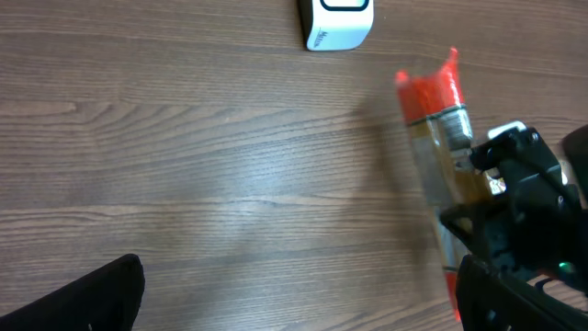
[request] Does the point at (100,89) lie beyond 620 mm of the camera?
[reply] no
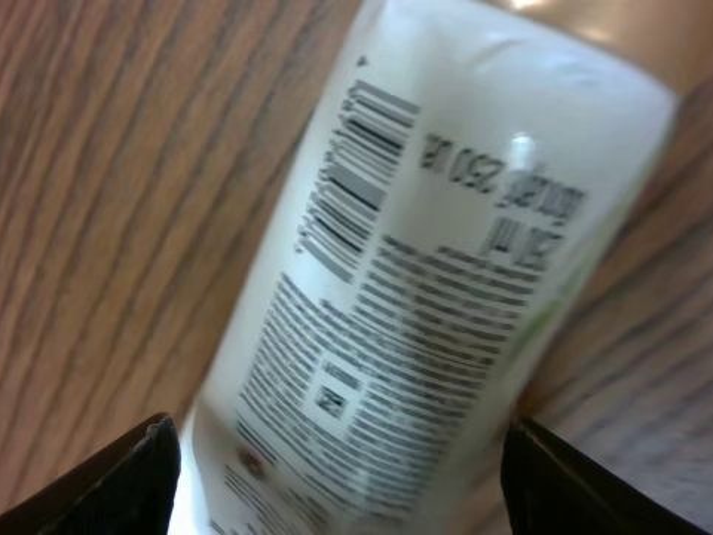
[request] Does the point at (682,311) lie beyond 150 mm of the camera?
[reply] no
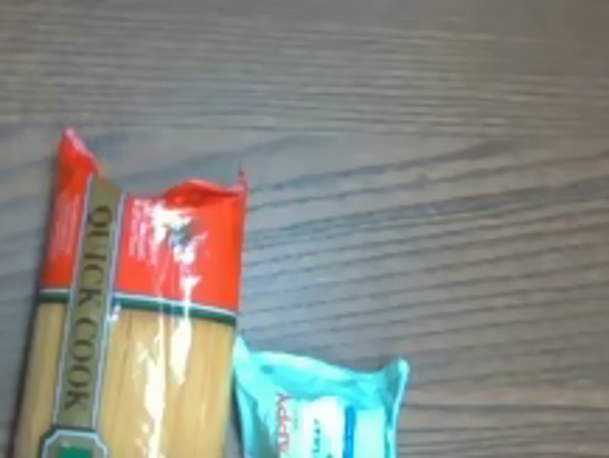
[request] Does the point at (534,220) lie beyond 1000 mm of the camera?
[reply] no
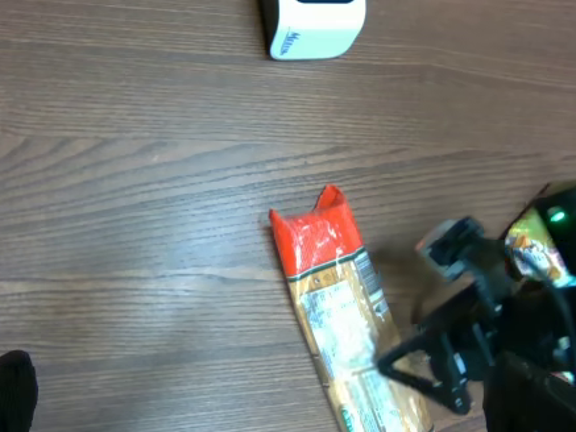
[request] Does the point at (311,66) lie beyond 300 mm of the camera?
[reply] yes
